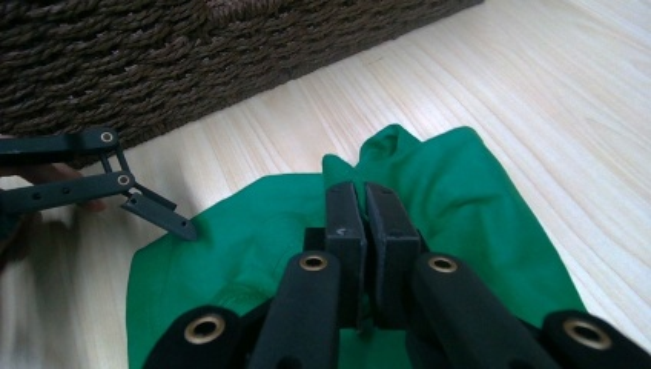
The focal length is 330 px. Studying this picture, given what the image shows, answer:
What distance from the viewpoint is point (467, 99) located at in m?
0.238

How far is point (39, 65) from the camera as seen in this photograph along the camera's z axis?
169 millimetres

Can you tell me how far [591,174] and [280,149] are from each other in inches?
7.74

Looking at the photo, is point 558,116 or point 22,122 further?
point 558,116

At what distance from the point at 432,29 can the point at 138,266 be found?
27.4 centimetres

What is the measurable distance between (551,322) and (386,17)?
24.1 cm

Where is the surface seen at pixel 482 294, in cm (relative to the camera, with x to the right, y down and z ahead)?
(2.9, 2.0, 6.0)

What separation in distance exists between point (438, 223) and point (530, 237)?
0.048 metres

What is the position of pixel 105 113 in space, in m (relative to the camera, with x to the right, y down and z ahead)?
(-0.136, -0.044, 0.205)

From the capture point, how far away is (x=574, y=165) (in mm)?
207

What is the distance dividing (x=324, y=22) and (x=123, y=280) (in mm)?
204

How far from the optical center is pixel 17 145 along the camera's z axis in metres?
0.137

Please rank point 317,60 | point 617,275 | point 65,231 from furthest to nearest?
1. point 317,60
2. point 65,231
3. point 617,275

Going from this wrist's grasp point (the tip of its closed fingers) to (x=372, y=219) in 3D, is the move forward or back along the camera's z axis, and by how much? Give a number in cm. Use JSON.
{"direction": "back", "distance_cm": 2.3}

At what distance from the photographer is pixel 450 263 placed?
7.0 centimetres

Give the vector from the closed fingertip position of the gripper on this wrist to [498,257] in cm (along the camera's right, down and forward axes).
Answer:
(8.1, 3.2, 6.1)

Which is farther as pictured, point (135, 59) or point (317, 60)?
point (317, 60)

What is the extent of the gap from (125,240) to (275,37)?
0.518 feet

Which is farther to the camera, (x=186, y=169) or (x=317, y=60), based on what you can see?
(x=317, y=60)

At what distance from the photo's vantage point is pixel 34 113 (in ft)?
0.617

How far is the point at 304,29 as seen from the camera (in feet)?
0.729

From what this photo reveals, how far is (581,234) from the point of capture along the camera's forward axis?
0.186 meters

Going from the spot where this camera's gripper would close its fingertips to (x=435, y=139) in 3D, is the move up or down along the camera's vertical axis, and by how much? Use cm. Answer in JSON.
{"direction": "up", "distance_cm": 3.4}

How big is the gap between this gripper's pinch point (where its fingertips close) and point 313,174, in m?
0.102

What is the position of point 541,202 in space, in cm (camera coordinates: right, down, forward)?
(12.8, 1.1, 19.7)

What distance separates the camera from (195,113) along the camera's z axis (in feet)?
0.765

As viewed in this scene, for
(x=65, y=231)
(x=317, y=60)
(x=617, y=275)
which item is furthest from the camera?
(x=317, y=60)
